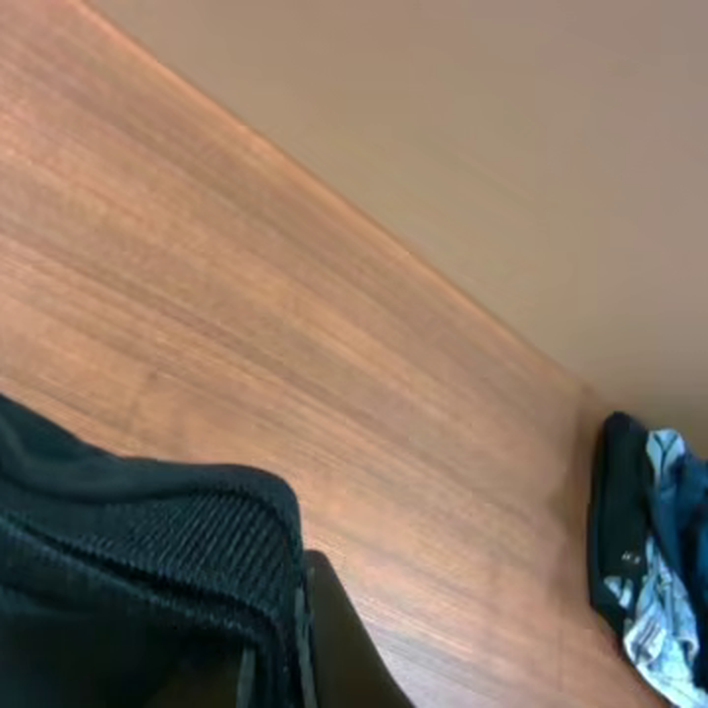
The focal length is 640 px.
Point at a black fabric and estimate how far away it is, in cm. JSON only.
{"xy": [622, 482], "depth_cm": 71.6}
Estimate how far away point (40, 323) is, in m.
0.41
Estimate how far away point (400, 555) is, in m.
0.52
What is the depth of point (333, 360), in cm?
55.8
